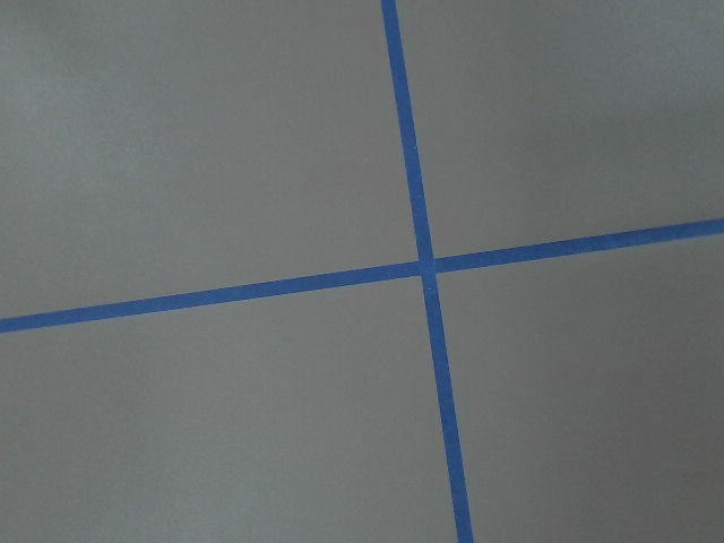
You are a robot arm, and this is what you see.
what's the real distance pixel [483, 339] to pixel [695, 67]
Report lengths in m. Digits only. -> 0.225
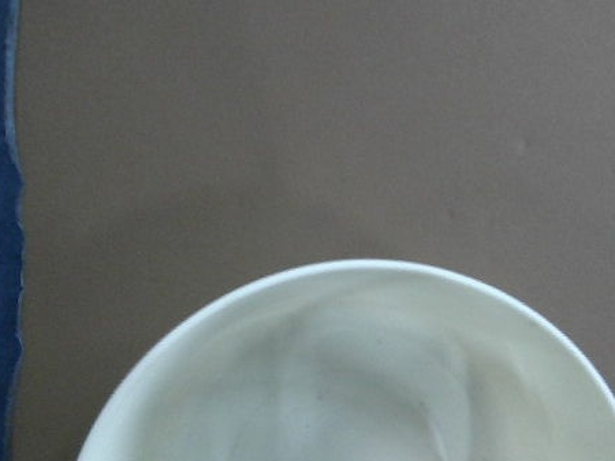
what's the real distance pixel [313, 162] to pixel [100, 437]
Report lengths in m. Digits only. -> 0.089
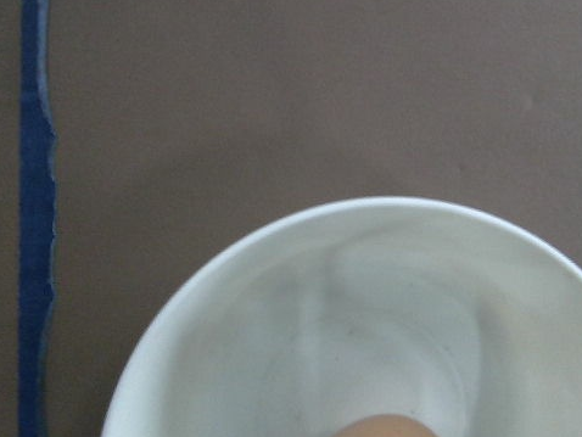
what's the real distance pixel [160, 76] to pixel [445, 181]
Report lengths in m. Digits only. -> 0.087
